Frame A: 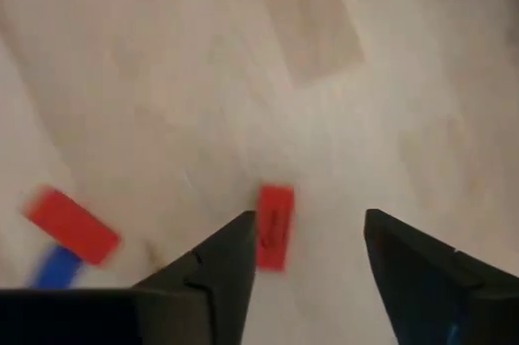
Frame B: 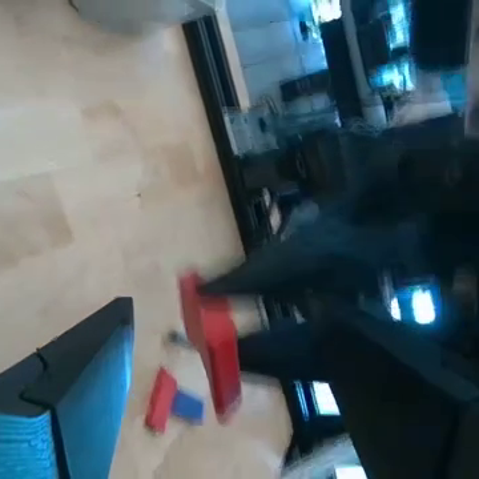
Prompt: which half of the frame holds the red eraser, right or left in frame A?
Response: Left

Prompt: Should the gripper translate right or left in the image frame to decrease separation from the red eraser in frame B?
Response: Left

